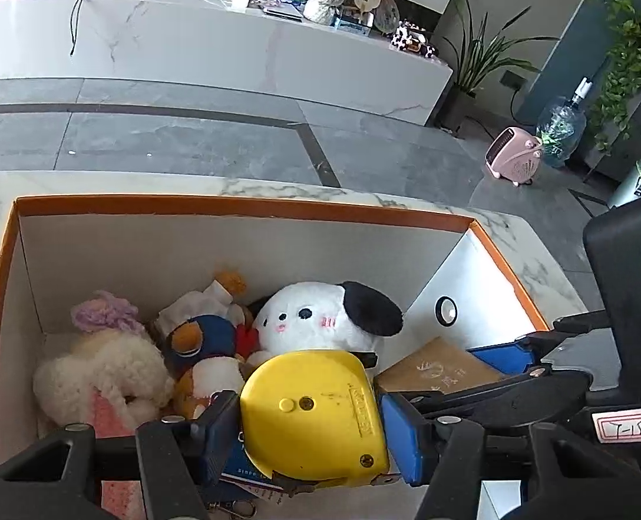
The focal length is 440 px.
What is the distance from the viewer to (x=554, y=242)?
162.8 centimetres

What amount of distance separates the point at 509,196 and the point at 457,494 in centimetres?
187.6

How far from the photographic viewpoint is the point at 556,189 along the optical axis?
81.89 inches

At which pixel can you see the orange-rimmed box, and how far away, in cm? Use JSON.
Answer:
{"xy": [253, 206], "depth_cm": 23.7}

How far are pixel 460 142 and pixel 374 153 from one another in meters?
0.66

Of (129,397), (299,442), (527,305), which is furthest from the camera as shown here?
(527,305)

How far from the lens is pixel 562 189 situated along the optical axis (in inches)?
84.27

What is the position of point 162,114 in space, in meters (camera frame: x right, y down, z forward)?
(-0.489, -0.464, 1.262)

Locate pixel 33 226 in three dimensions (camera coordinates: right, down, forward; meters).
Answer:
(-0.141, -0.020, 0.183)

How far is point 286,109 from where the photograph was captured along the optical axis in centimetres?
154.3

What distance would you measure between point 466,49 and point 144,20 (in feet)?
4.44

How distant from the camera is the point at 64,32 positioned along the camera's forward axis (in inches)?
44.76

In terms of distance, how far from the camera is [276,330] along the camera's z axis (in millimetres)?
253

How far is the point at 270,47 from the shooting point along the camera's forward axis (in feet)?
4.75

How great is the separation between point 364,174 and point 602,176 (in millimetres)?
2072

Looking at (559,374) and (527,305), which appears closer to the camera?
(559,374)

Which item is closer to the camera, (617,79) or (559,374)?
(559,374)

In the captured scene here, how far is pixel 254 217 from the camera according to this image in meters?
0.24
